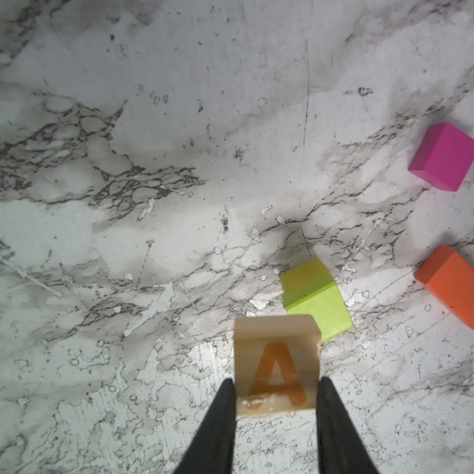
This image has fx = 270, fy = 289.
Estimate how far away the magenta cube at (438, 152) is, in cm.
16.2
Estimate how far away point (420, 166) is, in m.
0.167
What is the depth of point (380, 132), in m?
0.171
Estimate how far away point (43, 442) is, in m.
0.193
